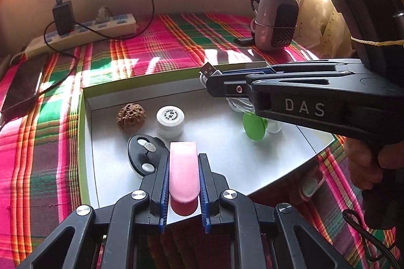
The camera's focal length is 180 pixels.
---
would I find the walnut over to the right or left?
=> left
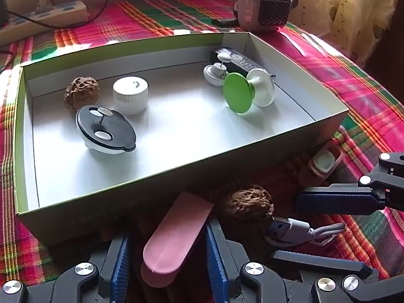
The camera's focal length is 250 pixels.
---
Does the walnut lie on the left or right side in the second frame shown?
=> left
